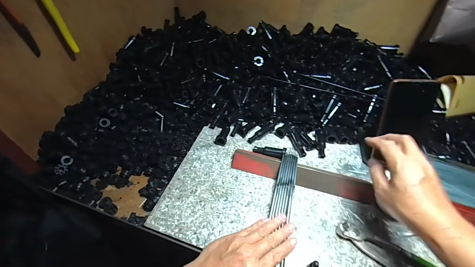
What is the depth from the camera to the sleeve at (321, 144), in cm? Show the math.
Opposite edges: (320, 127), (320, 158)
Physical size across the line of sight ≈ 6.7 cm
Size in the image = 158 − 127 = 31 px
Focal length ≈ 220 px
Distance from the camera = focal length × physical size / size in the image = 220 × 6.7 / 31 = 47.5 cm
